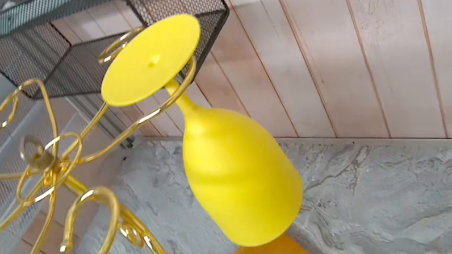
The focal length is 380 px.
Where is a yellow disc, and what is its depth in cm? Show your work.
Position in the image: (159, 53)
Opposite edges: (105, 102), (196, 18)
Size in the image = sqrt((196 - 105)**2 + (102 - 18)**2) = 124 px
Real size ~ 7.6 cm
Depth = focal length * real size / size in the image = 380 * 7.6 / 124 = 23.3 cm
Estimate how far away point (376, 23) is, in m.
0.426
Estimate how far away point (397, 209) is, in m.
0.453
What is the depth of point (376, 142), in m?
0.526
